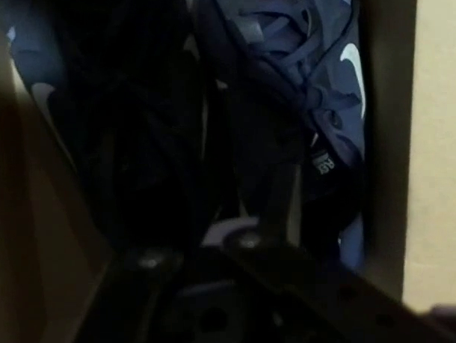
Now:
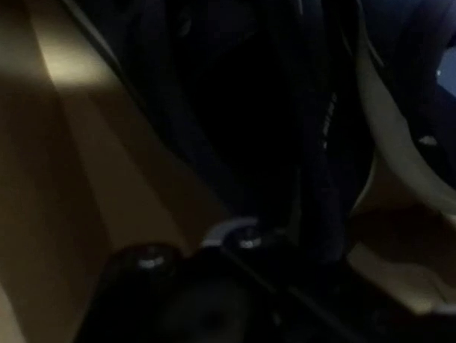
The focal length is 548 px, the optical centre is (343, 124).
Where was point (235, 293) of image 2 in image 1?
on the gripper
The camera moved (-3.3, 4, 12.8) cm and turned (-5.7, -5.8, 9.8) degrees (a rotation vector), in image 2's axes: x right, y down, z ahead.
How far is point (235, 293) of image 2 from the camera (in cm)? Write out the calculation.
Match in image 1: it moves with the camera, so can't triangulate
Depth ≈ 11.1 cm
